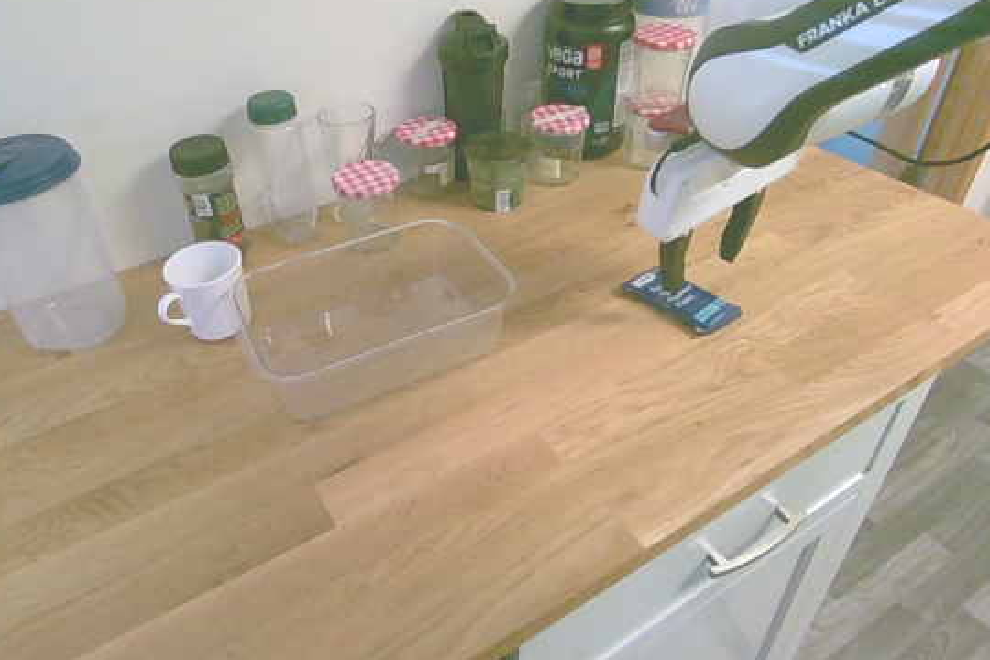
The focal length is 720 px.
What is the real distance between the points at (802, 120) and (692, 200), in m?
0.193
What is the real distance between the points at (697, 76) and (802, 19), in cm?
8.0
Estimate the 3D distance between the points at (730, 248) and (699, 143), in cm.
19.0
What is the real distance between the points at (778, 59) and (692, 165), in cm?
17.5
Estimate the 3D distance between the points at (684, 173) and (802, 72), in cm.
18.1
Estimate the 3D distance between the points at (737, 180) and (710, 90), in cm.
20.9
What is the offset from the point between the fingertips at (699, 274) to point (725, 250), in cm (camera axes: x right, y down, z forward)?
3.1, -2.6, 1.0
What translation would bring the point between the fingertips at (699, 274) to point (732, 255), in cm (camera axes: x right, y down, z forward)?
3.7, -2.0, 0.4
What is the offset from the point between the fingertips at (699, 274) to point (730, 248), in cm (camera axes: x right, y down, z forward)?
3.4, -2.7, 0.2
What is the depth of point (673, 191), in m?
0.618
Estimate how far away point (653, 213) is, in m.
0.641
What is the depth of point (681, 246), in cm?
68.8
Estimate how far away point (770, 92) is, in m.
0.454
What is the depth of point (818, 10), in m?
0.417
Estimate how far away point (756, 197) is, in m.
0.720
